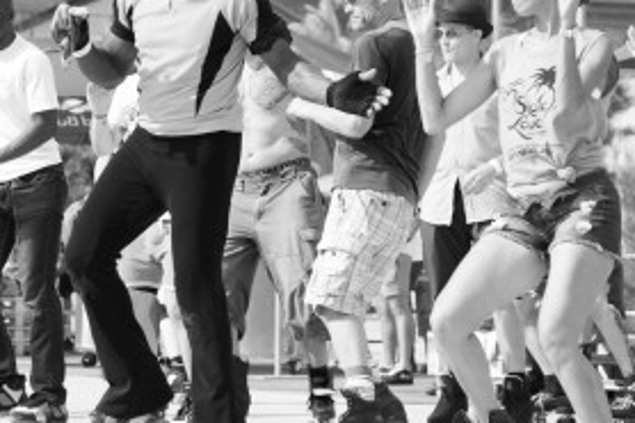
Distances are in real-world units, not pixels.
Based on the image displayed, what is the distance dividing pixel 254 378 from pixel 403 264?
227 cm

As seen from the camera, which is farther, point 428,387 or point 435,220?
point 428,387

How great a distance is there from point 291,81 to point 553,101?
3.41ft

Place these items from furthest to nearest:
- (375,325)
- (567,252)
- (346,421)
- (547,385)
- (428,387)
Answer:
(375,325) > (428,387) > (547,385) > (346,421) > (567,252)

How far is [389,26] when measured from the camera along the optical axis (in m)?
10.3

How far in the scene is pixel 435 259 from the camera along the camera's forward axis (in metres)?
12.4

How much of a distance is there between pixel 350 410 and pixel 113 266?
142 cm

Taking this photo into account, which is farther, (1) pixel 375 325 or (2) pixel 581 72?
(1) pixel 375 325

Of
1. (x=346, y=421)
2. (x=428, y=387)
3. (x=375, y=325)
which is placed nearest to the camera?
(x=346, y=421)

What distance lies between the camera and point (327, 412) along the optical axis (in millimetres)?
11617

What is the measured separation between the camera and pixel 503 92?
8192 millimetres

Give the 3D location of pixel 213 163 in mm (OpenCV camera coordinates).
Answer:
(-380, -176, 8898)

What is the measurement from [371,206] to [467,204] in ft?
5.43

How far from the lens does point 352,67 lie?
10161 mm

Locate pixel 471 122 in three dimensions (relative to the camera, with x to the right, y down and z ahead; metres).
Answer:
(0.77, -0.45, 12.21)

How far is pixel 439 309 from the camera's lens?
811 centimetres

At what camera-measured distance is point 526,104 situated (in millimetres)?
8086

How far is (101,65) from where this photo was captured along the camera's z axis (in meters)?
9.02

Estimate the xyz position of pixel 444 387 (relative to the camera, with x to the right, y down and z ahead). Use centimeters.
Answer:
(63, 88, 1219)

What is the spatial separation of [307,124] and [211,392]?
14.8 feet

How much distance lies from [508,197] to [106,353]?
2188mm

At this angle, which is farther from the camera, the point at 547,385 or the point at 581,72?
the point at 547,385

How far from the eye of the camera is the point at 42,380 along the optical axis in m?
12.1
